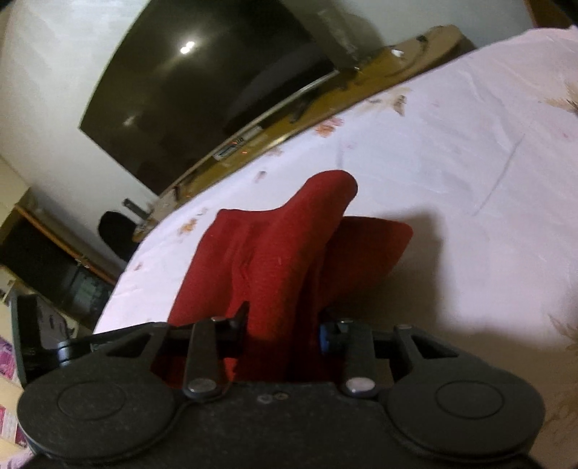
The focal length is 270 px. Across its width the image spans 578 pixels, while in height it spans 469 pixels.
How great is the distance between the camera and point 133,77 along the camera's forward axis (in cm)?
85.1

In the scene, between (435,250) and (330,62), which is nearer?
(435,250)

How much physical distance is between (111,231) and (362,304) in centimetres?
267.1

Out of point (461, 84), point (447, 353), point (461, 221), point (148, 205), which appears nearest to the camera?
point (447, 353)

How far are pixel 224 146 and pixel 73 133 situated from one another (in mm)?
1448

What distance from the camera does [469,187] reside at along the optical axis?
211mm

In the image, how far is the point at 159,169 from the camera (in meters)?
1.29

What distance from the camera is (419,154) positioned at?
282 mm

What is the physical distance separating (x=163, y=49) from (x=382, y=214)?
1.03 meters

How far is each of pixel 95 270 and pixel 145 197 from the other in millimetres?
1313

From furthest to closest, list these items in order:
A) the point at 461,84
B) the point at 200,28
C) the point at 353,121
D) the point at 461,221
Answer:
the point at 200,28
the point at 353,121
the point at 461,84
the point at 461,221

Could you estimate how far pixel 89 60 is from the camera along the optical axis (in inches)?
38.87

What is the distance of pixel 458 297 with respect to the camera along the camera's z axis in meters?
0.17

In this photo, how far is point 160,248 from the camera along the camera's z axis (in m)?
0.69

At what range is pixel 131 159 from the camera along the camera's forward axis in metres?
1.25

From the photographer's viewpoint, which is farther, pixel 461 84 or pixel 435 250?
pixel 461 84

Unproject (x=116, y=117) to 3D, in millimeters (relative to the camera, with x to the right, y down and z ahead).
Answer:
(-815, -624, 1024)

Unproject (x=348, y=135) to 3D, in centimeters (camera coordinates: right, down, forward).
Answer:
(10.9, -18.1, 41.5)

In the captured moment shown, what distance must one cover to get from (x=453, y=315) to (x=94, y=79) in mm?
1909

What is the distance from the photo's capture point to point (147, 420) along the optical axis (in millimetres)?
41

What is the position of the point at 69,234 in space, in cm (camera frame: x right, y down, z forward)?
(-266.1, -12.0, 256.9)

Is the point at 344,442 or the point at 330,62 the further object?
the point at 330,62

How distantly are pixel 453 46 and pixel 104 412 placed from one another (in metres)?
1.01
